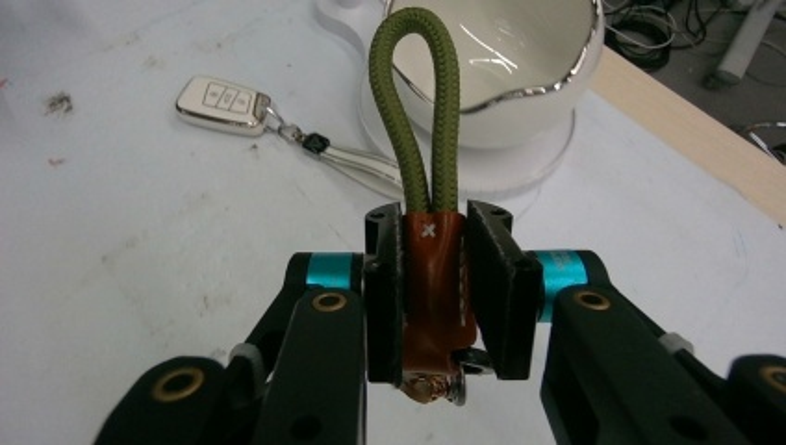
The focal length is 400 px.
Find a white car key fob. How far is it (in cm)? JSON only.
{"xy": [219, 106], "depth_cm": 28.9}
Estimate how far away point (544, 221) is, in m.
0.278
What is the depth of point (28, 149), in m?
0.284
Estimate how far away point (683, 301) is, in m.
0.256
